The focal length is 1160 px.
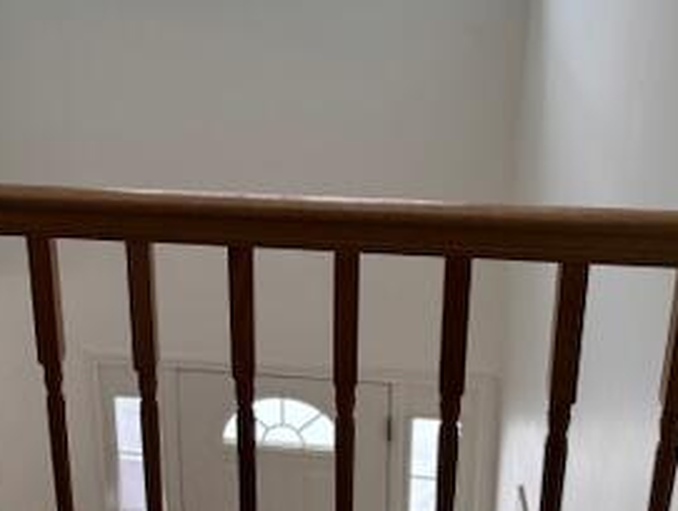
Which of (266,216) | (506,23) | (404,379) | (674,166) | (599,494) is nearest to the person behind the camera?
(266,216)

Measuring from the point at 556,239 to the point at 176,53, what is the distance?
2.80 m

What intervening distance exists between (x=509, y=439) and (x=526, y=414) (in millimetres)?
500

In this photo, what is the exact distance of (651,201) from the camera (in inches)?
84.5

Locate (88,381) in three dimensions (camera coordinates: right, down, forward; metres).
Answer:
(-0.99, 0.50, 4.55)

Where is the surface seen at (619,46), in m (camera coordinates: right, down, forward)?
(0.56, -0.43, 2.44)

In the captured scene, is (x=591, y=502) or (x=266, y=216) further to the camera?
(x=591, y=502)

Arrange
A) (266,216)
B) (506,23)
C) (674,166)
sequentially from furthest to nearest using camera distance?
1. (506,23)
2. (674,166)
3. (266,216)

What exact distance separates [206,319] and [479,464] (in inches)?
46.2

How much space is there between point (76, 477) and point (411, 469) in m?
1.34

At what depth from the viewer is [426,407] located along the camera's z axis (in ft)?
14.9

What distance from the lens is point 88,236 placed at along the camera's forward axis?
1.31 meters

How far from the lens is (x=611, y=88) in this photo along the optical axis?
2498 mm

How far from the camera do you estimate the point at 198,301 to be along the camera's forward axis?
4379 millimetres

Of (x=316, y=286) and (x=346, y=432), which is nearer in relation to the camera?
(x=346, y=432)

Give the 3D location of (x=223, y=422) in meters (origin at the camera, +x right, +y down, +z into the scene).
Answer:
(-0.47, 0.67, 4.74)

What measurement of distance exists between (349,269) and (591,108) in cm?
156

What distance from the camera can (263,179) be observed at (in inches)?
158

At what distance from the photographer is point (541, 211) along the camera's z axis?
48.4 inches

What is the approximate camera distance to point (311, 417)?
4722mm

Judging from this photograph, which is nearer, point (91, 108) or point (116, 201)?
point (116, 201)

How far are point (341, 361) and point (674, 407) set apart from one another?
1.18 feet

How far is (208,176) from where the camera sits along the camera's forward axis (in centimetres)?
403
